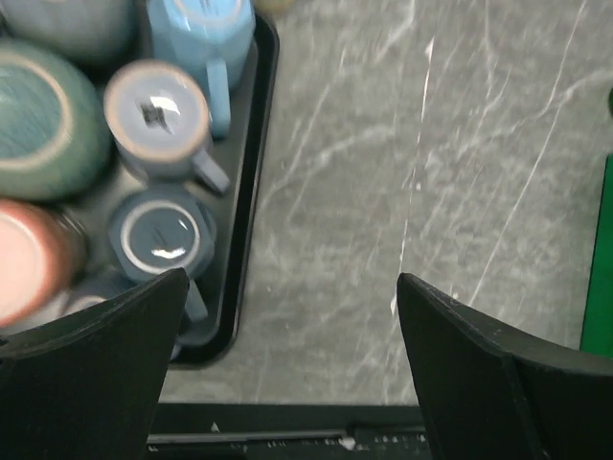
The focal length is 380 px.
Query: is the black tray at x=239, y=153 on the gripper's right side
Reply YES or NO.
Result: NO
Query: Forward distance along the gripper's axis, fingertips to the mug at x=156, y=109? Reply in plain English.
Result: 5.8 in from the fingertips.
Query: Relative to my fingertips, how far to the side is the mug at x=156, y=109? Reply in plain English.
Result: 3.9 in to the left, more or less.
